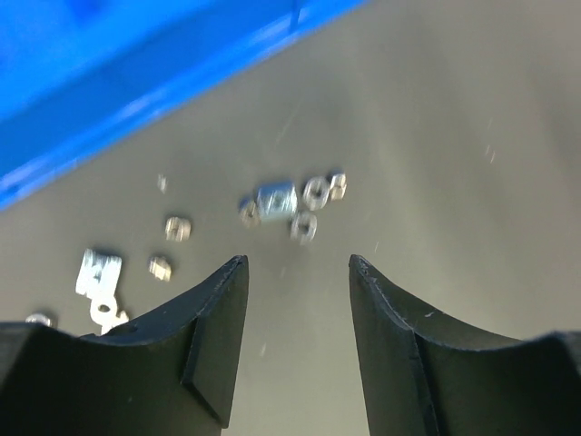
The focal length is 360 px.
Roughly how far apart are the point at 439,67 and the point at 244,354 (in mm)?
191

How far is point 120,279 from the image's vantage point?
0.19 metres

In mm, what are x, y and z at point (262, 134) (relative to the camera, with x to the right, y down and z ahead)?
(-17, -44, 188)

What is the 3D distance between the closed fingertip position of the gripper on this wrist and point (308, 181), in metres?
0.06

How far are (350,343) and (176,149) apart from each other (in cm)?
14.4

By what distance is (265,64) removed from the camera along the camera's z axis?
18.5 centimetres

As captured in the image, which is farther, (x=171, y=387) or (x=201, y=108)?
(x=201, y=108)

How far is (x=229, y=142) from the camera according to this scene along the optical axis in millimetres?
187

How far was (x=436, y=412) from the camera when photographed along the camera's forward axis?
61 mm

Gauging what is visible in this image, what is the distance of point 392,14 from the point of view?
0.19m

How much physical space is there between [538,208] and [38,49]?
11.00 inches

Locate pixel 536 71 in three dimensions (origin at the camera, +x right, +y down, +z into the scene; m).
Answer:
(0.134, -0.082, 0.196)

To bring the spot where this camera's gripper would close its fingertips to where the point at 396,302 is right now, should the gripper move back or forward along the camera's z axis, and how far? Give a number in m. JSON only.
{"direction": "back", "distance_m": 0.057}

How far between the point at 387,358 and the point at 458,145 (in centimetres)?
15.1

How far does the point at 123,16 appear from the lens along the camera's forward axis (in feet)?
0.57

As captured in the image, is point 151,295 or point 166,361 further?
point 151,295

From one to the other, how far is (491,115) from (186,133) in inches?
6.59

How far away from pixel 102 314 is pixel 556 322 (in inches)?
10.22

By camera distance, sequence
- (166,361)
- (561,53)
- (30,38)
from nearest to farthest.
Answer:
(166,361) < (30,38) < (561,53)

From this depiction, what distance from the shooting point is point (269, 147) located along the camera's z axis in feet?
0.62

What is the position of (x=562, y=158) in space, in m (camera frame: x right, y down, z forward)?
(0.153, -0.034, 0.201)

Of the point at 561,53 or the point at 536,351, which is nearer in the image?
the point at 536,351

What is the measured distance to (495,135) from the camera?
7.76 inches

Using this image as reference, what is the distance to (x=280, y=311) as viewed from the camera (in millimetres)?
197

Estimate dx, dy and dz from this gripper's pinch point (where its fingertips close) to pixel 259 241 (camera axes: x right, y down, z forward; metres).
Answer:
(-0.020, -0.007, 0.043)

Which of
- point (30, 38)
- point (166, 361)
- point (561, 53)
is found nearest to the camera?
point (166, 361)

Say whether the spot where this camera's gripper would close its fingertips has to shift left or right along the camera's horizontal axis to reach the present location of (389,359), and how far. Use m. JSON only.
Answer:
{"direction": "right", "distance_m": 0.021}
